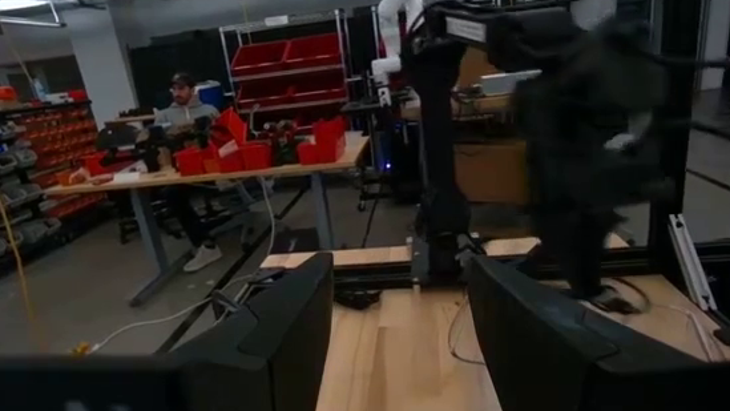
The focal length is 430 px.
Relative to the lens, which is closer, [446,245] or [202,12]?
[446,245]

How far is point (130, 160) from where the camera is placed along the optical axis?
8.601 ft

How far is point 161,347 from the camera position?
2204mm

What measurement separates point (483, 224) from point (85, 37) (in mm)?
4965

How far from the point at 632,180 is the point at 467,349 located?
347 millimetres

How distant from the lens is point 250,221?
3.563 metres

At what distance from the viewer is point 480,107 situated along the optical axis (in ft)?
7.184

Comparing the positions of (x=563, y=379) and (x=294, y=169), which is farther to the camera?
(x=294, y=169)

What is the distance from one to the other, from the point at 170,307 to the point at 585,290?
263.7cm

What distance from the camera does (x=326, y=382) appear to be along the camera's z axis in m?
0.579

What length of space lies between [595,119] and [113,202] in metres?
5.054

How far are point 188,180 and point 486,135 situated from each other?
1.693 metres

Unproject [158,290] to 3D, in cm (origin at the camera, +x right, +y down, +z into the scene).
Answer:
(-134.9, 55.7, 282.7)

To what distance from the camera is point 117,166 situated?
259.5 centimetres

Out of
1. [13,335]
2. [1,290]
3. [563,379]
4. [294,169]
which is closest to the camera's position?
[563,379]

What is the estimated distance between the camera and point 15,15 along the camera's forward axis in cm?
485.3

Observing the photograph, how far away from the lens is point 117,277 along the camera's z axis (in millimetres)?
3118

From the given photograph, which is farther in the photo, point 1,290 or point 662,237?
point 1,290

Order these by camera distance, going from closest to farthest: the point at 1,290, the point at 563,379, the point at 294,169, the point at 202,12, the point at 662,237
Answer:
1. the point at 563,379
2. the point at 662,237
3. the point at 294,169
4. the point at 1,290
5. the point at 202,12

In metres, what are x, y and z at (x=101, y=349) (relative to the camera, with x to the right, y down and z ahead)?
(-1.377, 0.751, 2.255)

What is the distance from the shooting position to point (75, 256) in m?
3.611

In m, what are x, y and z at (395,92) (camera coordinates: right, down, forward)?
(0.184, -0.680, 2.588)

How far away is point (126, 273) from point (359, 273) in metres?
2.906
